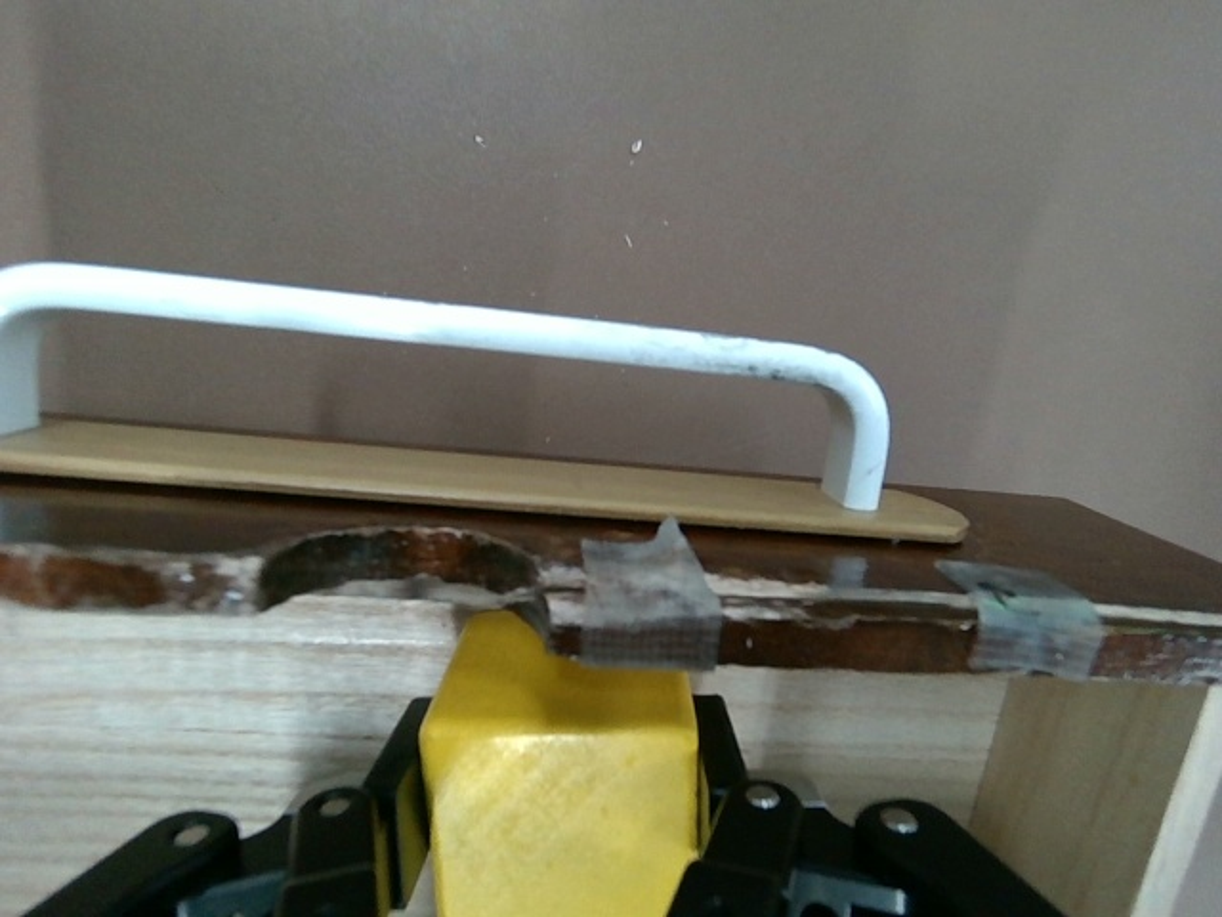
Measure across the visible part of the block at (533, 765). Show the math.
Real size ≈ 4.7 cm
Endpoints: (421, 765), (701, 765)
Size in pixels = 701 − 421 = 280 px
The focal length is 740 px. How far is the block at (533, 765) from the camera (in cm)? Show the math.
Distance from the camera = focal length × real size / size in pixels = 740 × 4.7 / 280 = 12.4 cm
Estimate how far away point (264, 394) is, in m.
0.266
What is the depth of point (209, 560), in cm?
9.4
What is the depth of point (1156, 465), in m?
0.320
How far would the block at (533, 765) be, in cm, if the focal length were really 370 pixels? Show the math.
Distance from the camera = focal length × real size / size in pixels = 370 × 4.7 / 280 = 6.2 cm
